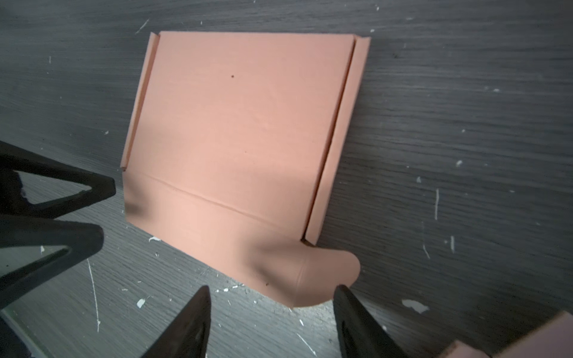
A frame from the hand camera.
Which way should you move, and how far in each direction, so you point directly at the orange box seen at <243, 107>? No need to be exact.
Left: 2 centimetres, then up: 7 centimetres.
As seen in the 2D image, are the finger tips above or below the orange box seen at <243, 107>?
Below.
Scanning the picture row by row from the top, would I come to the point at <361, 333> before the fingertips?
No.
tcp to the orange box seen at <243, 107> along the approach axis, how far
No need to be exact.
~6 centimetres.
